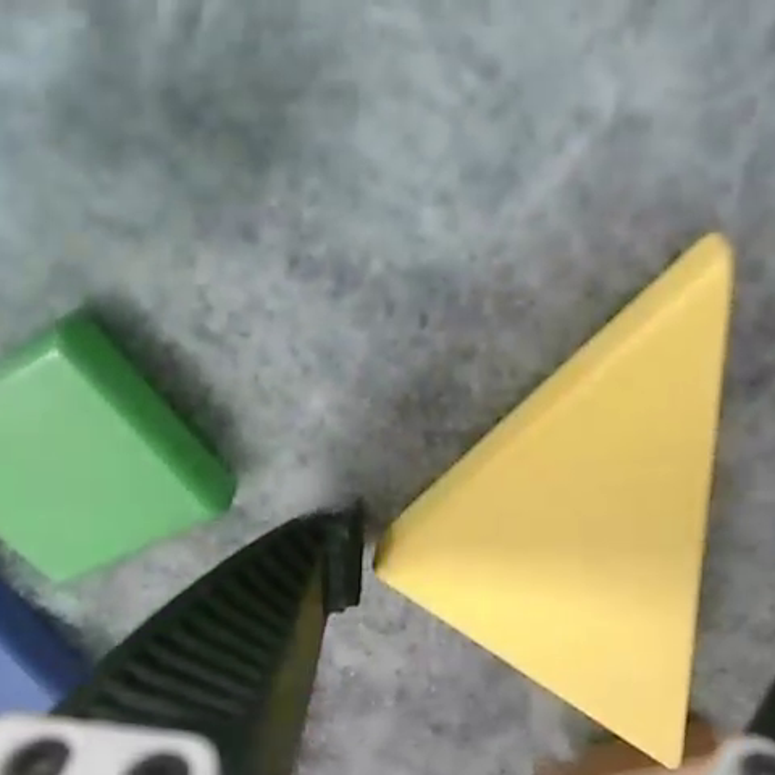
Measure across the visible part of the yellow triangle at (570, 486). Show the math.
Real size ≈ 3.8 cm
Opposite edges: (444, 473), (709, 501)
Apparent size = √((709 − 444)² + (501 − 473)²) = 266 px
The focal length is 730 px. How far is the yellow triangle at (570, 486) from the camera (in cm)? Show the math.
Depth = focal length × real size / apparent size = 730 × 3.8 / 266 = 10.4 cm
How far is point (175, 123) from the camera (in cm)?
8.8
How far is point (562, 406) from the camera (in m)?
0.100
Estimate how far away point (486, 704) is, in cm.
13.9
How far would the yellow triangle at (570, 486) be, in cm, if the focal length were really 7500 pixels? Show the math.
Depth = focal length × real size / apparent size = 7500 × 3.8 / 266 = 107.1 cm
